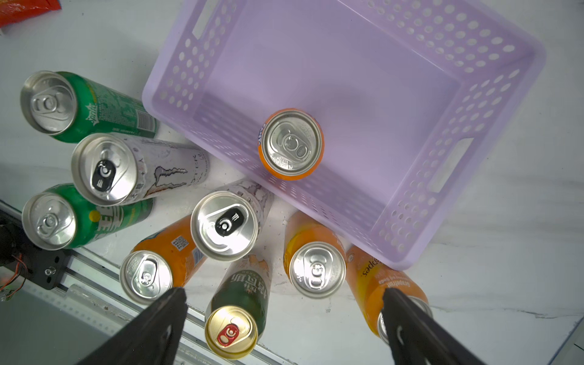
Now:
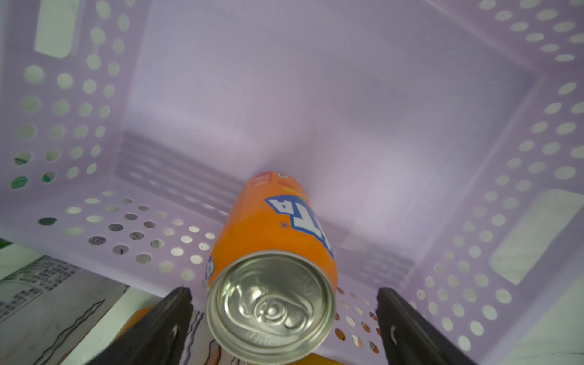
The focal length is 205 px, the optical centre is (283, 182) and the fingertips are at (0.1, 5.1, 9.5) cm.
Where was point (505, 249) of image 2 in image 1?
[435, 177]
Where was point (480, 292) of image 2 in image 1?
[420, 205]
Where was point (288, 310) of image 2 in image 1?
[299, 143]
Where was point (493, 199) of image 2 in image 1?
[433, 153]
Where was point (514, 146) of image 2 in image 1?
[446, 123]
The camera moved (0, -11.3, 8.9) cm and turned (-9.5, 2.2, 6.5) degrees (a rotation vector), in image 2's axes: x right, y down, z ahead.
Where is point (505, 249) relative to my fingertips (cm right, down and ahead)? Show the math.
Same point in image 1: (435, 177)
Lens distortion: small
With the camera's turn undone = (435, 177) rotated by (9.5, -2.2, -6.5) degrees = (423, 126)
Shift in y = 126 − 249 = -123 px
Pixels from centre = 126 − 182 = -56 px
Depth = (focal length × move down − pixels from centre × move ahead) / shift = (205 × (-11.3) − (-56) × 8.9) / (-123) = (-2316.5 − (-498.4)) / (-123) = -1818.1 / (-123) = 14.8 cm
Right of the camera ≈ 16.1 cm
Down from the camera ≈ 4.5 cm
Offset = (right, down, depth) − fingertips = (16.1, 4.5, 14.8) − (0.1, 5.1, 9.5) = (16.0, -0.6, 5.3) cm
Would closing now pinch that exact spot? no
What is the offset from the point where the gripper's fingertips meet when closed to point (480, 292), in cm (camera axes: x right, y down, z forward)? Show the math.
Same point in image 1: (420, 205)
Lens distortion: small
With the camera's turn undone = (420, 205) rotated by (9.5, -2.2, -6.5) degrees = (409, 156)
Shift in y = 156 − 292 = -136 px
Pixels from centre = 156 − 182 = -26 px
Depth = (focal length × move down − pixels from centre × move ahead) / shift = (205 × (-11.3) − (-26) × 8.9) / (-136) = (-2316.5 − (-231.4)) / (-136) = -2085.1 / (-136) = 15.3 cm
Right of the camera ≈ 14.8 cm
Down from the camera ≈ 7.7 cm
Offset = (right, down, depth) − fingertips = (14.8, 7.7, 15.3) − (0.1, 5.1, 9.5) = (14.7, 2.6, 5.8) cm
Would closing now pinch that exact spot? no
